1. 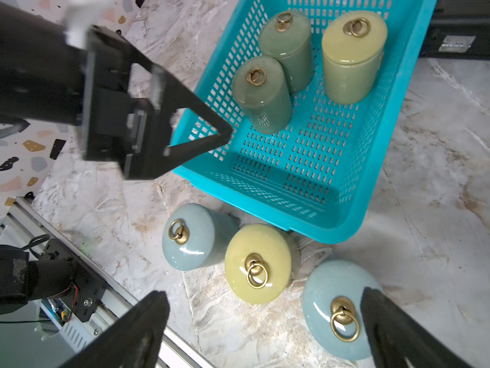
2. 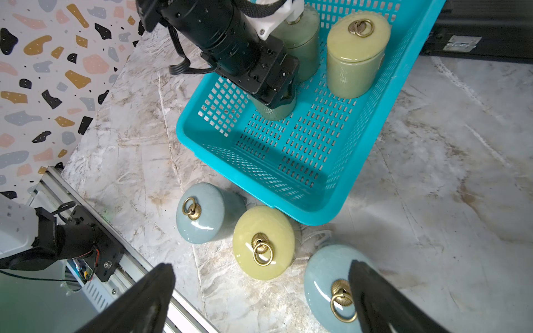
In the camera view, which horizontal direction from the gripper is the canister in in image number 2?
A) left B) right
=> B
